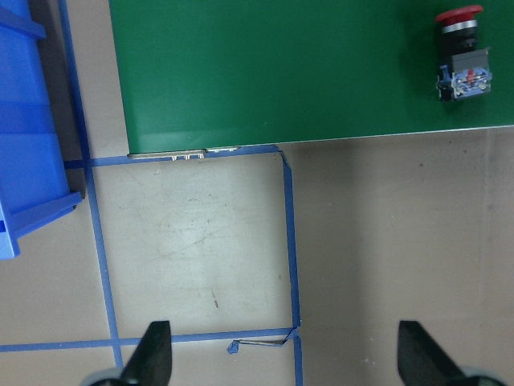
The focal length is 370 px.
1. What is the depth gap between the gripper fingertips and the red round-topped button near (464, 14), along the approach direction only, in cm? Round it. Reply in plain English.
The fingertips would draw even with the red round-topped button near (464, 14) after a forward move of 19 cm.
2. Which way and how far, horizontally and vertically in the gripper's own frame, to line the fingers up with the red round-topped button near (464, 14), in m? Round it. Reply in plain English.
The alignment correction needed for the red round-topped button near (464, 14) in gripper coordinates is 0.17 m to the right and 0.20 m up.
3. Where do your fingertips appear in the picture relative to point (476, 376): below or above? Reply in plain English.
In the picture, the fingertips are above point (476, 376).
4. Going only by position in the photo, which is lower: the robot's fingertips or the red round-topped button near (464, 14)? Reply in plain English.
In the photo, the robot's fingertips appear lower than the red round-topped button near (464, 14).
